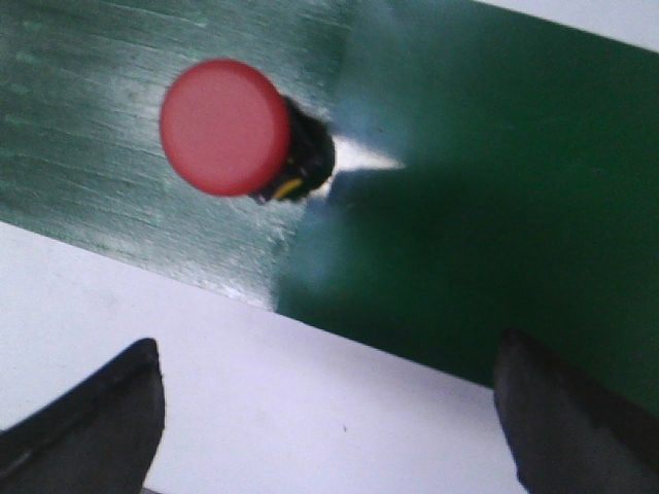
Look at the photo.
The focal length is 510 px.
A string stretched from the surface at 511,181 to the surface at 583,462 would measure 145 mm.
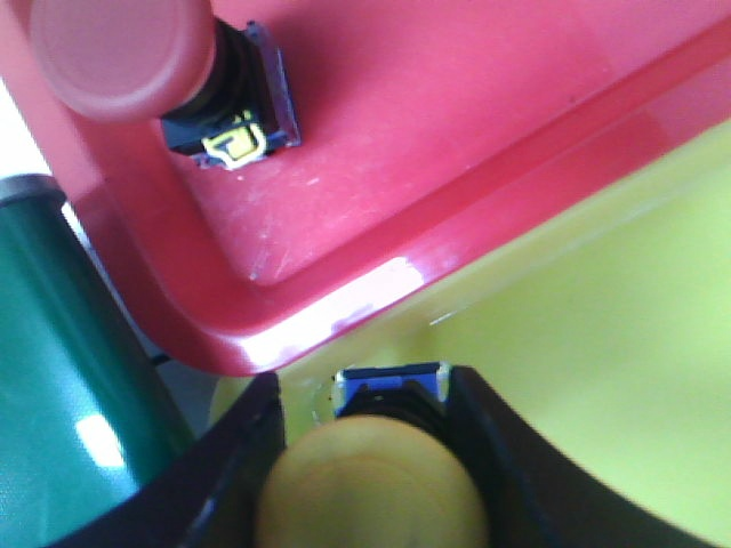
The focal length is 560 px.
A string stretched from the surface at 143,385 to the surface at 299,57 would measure 113 mm.
